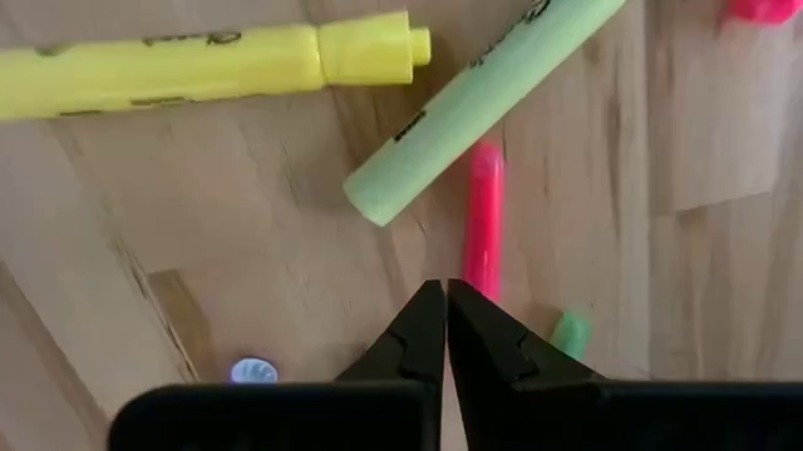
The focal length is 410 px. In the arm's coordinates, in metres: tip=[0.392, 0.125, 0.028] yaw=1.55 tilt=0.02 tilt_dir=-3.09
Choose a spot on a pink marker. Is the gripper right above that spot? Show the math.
Pink marker: pixel (483, 221)
Where the gripper would land: (440, 247)
Gap right in the image: about 0.014 m
Gap up in the image: about 0.011 m
Image right, in the arm's axes = (cos(yaw), sin(yaw)) = (cos(1.55), sin(1.55)) = (0.021, 1.000)
Image up, in the arm's axes = (-sin(yaw), cos(yaw)) = (-1.000, 0.021)
Move = gap right * image right + gap up * image up = 0.014 * (0.021, 1.000) + 0.011 * (-1.000, 0.021) = (-0.011, 0.014) m
Goal = tip + move = (0.392, 0.125) + (-0.011, 0.014) = (0.381, 0.139) m
Length of the move = sqrt((-0.011)^2 + 0.014^2) = 0.018 m
Lined up (within 0.02 m)? 0.018 < 0.02, so yes
